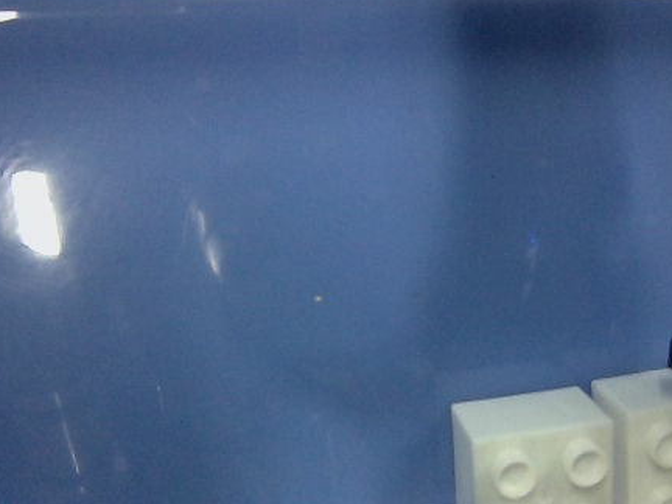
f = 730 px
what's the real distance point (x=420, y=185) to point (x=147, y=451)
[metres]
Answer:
Estimated: 0.092 m.
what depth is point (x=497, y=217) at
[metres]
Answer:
0.171 m or so.
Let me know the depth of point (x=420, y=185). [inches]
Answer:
Looks like 6.6 in.
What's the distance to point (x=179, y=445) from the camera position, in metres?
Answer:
Its depth is about 0.179 m.
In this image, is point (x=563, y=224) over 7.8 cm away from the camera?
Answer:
yes
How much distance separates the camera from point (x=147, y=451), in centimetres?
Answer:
Estimated at 17.8 cm.
